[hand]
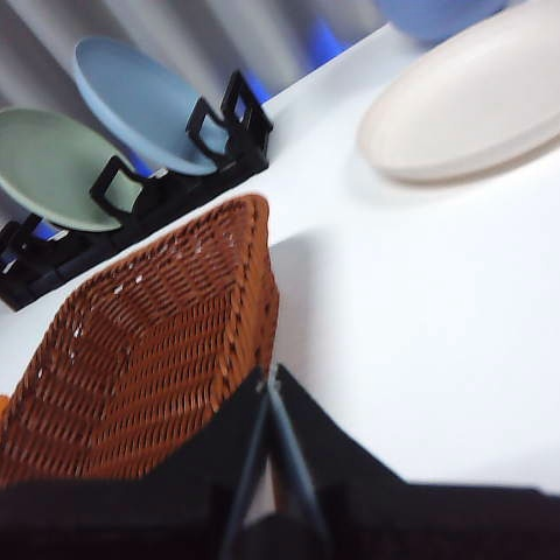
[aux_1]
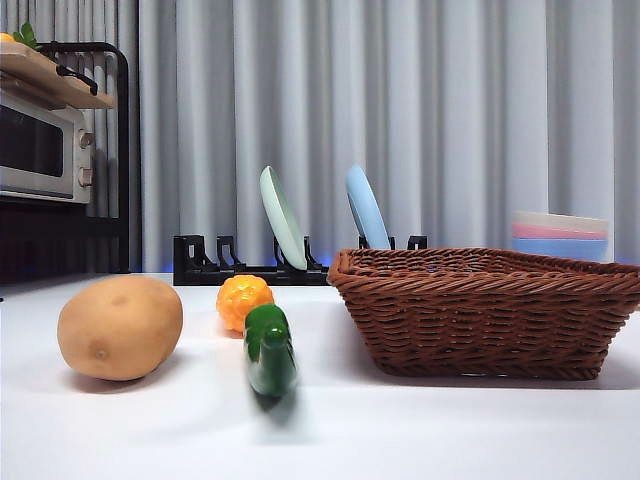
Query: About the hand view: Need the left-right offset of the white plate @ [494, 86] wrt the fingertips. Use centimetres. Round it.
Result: In the left-right direction, the white plate @ [494, 86] is displaced from the claw by 18 cm right.
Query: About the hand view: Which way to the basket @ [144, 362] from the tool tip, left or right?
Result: Relative to the gripper, the basket @ [144, 362] is on the left.
